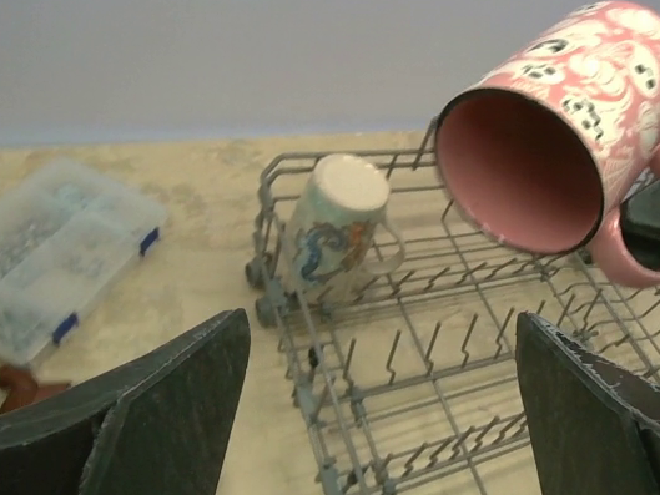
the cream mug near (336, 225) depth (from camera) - 0.485 metres
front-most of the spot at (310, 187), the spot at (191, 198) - the spot at (310, 187)
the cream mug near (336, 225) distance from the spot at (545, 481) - 0.383 metres
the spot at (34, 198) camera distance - 0.583 metres
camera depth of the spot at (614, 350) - 0.647 metres
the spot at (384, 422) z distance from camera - 0.545 metres
